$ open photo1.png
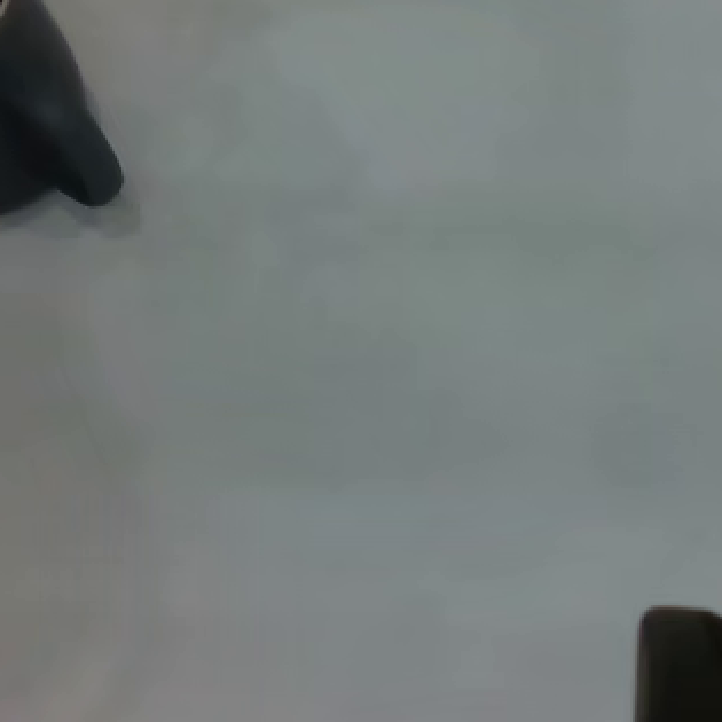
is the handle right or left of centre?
left
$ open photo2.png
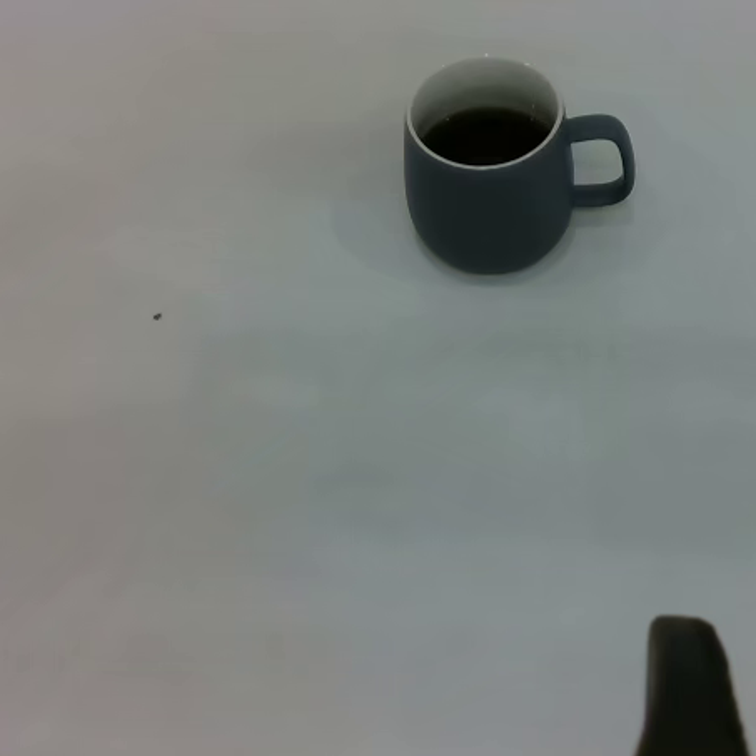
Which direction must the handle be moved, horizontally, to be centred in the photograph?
left
